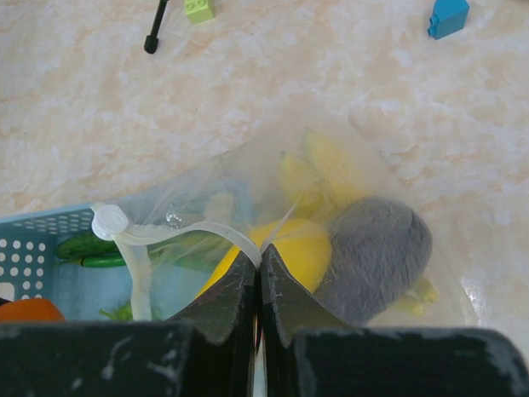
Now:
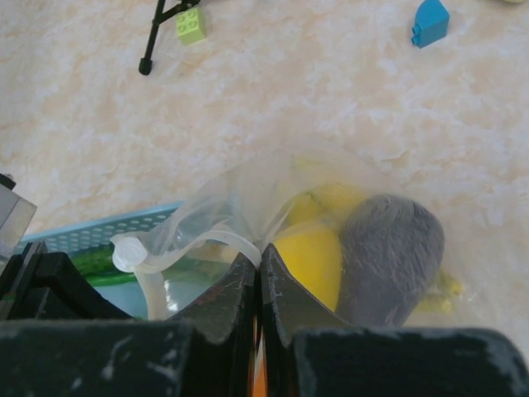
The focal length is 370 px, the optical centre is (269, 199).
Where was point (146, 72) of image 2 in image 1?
[152, 51]
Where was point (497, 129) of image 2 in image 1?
[510, 128]
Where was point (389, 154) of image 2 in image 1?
[399, 148]
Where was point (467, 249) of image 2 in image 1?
[472, 247]
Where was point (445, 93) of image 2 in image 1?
[458, 87]
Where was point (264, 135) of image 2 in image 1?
[271, 121]
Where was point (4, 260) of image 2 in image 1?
moved
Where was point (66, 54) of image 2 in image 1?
[68, 28]
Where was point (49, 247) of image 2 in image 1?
[48, 226]
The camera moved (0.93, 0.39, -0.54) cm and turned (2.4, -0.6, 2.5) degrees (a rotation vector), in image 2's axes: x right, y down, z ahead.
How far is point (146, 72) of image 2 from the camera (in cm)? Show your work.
Match in image 1: (152, 51)
Lens distortion: small
Without the rotation = (152, 51) rotated by (-2.4, 0.6, -2.5) degrees = (152, 74)
Shift in x = 152 − 146 = 6 px, too small to triangulate
Estimated depth ≈ 49.4 cm
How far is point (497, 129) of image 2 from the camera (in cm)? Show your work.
Match in image 1: (510, 128)
Lens distortion: small
Without the rotation = (510, 128) rotated by (-2.4, 0.6, -2.5) degrees = (511, 133)
Shift in x = 511 − 497 = 14 px
Pixels from centre = 511 − 269 = 242 px
Depth = (focal length × move right − pixels from centre × move ahead) ÷ shift = (370 × 0.93 − 242 × (-0.54)) ÷ 14 = (344.1 − (-130.68)) ÷ 14 = 474.78 ÷ 14 = 33.9 cm
